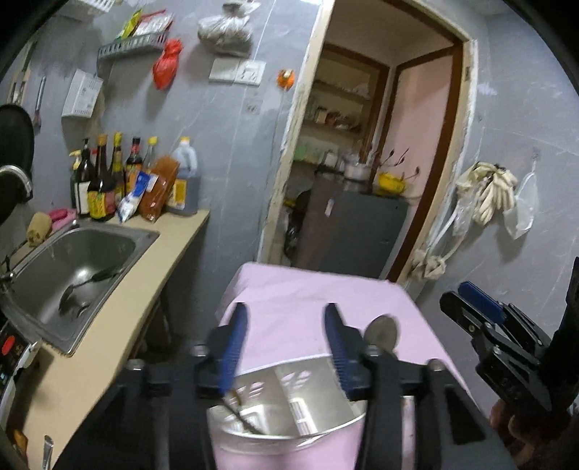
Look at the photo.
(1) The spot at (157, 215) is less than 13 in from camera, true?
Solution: No
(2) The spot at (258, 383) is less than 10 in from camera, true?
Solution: Yes
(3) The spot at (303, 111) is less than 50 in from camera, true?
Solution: Yes
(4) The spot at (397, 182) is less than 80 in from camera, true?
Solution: Yes
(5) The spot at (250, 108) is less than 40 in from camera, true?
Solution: Yes
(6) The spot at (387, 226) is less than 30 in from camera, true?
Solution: No
